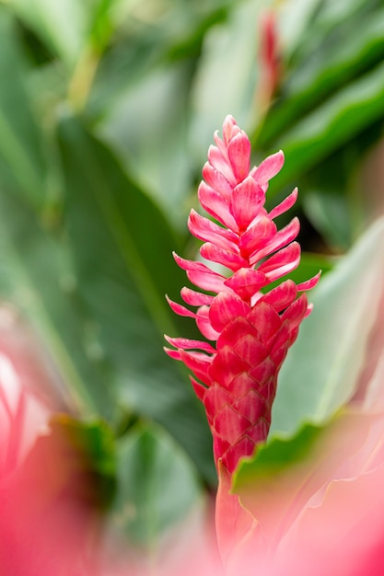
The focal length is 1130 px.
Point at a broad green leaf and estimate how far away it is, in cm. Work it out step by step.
Location: (128, 289)
Edges: (73, 118), (205, 477)
Size in pixels = sqrt((205 - 73)**2 + (477 - 118)**2) = 382 px
Physical size ~ 24.0 cm
Depth = focal length * physical size / size in pixels = 1130 * 24.0 / 382 = 71.0 cm
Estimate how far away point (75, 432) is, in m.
0.599
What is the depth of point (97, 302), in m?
0.720
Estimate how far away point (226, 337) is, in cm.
35.6
